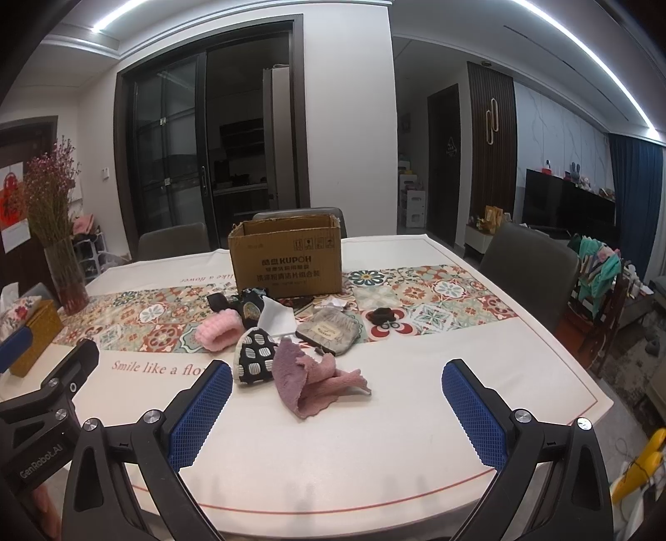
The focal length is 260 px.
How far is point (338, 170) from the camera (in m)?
1.549
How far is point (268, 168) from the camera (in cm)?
173.2
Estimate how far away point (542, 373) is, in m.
0.306
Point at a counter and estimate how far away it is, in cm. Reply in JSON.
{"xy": [375, 437], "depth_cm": 26.3}
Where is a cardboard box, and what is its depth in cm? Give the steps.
Pixel: (286, 260)
Opposite edges: (231, 258), (341, 253)
Size in pixels = √((341 - 231)² + (258 - 253)²) = 110 px
Actual size ≈ 23.2 cm
Depth = focal length · actual size / size in pixels = 260 · 23.2 / 110 = 54.8 cm
